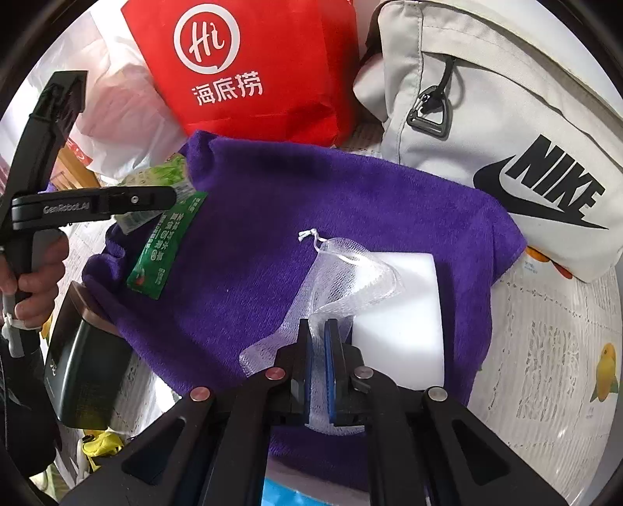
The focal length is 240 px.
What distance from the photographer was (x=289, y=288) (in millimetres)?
168

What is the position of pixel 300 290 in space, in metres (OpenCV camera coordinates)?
(-0.010, 0.015, 0.144)

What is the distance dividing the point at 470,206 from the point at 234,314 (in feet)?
0.616

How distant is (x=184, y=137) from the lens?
0.936 ft

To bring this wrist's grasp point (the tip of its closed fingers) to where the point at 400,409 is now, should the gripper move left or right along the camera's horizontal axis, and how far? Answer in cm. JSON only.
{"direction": "right", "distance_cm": 2.4}

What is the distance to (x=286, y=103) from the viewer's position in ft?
0.623

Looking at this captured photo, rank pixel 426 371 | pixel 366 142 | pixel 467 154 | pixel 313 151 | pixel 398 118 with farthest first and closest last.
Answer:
pixel 366 142
pixel 313 151
pixel 398 118
pixel 467 154
pixel 426 371

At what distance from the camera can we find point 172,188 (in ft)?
0.506

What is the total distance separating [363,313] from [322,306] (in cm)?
2.3

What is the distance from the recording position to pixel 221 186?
233mm

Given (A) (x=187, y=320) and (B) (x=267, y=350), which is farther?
(A) (x=187, y=320)

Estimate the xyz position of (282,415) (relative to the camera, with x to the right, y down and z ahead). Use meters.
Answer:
(-0.011, 0.047, 0.064)

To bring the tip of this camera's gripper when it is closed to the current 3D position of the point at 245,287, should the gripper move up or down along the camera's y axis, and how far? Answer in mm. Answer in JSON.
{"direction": "up", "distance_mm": 20}

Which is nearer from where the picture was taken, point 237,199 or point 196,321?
point 196,321

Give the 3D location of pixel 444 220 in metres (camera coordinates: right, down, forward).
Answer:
(0.094, -0.033, 0.157)

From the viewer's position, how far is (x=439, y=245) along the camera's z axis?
15.9cm

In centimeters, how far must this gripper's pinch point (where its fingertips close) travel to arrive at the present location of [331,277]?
3.3

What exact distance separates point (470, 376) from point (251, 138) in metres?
0.293

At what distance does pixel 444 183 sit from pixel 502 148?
0.179ft

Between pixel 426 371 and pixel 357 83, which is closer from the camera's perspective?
pixel 426 371

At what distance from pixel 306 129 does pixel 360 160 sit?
79 mm

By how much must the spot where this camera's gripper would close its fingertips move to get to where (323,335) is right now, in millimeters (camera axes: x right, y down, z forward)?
(2, 0, -9)

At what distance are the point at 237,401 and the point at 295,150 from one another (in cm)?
19.7

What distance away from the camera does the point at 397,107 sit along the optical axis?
0.151m

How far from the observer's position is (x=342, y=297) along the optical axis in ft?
0.436

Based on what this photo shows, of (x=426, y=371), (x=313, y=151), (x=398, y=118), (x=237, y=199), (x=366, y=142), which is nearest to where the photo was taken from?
(x=426, y=371)

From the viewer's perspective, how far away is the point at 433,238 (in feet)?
0.534
